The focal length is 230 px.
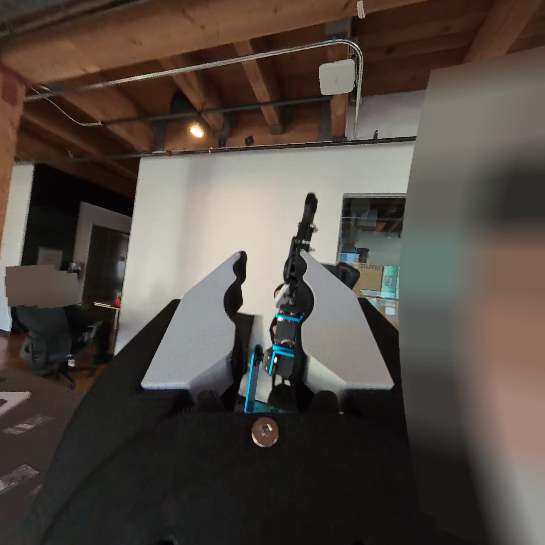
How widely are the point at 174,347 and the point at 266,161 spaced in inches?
115.80

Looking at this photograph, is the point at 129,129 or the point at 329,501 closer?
the point at 329,501

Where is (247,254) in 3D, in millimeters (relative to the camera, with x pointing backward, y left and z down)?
(-2671, 290, -214)

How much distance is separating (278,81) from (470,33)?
5.111 feet

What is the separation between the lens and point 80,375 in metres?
2.779

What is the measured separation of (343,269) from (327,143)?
7.912 ft

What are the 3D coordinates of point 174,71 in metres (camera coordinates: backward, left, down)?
(-1.781, 0.762, -1.562)

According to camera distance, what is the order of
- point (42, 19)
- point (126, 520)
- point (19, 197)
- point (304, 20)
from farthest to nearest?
1. point (19, 197)
2. point (42, 19)
3. point (304, 20)
4. point (126, 520)

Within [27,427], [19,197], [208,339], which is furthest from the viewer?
[19,197]

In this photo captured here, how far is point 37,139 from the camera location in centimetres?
388.7

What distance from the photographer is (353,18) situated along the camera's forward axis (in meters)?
1.649

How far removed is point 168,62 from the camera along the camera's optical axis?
1.925 m

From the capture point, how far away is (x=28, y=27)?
1654mm

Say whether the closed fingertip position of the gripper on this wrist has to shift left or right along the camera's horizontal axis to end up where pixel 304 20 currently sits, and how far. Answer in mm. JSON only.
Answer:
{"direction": "right", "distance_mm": 178}

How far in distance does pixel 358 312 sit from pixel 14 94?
327.0 centimetres

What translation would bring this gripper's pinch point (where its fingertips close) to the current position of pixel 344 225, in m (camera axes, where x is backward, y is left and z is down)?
(-2.352, -0.786, -0.503)

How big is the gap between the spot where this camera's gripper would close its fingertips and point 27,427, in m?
0.689

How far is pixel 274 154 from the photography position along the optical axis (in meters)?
2.674

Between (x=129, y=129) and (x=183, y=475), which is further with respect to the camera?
(x=129, y=129)

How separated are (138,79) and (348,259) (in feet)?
8.369

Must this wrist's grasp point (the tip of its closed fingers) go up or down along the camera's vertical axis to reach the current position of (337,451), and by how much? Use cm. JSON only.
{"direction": "down", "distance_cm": 5.1}

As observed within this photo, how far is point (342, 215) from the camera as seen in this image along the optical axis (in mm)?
2480

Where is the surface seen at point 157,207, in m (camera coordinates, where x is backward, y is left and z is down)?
(-3.091, 1.548, -0.877)

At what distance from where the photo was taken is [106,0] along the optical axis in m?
1.417

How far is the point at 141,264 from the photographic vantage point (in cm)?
310.8

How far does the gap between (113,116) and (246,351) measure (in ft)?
10.063
